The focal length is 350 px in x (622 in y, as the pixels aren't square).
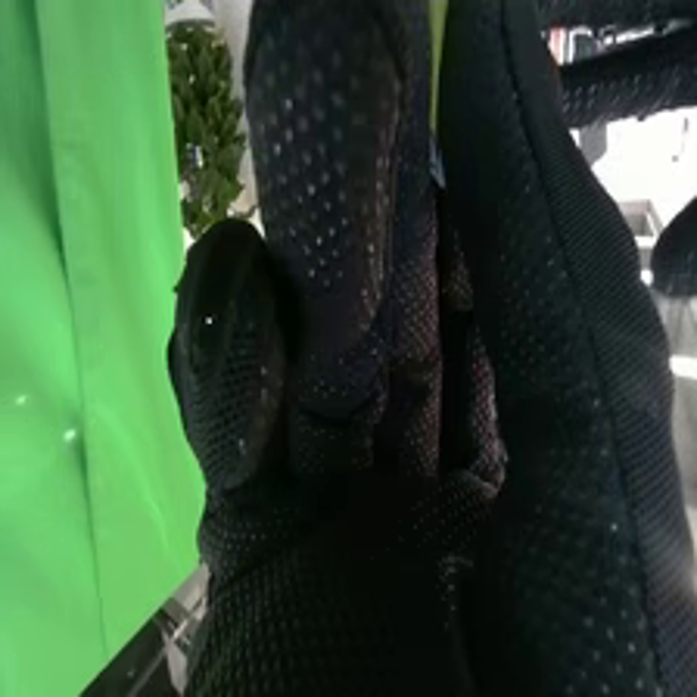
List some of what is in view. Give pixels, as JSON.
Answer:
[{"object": "leafy plant", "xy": [203, 110]}, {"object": "green curtain", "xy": [94, 343]}]

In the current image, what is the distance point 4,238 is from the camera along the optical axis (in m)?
0.91
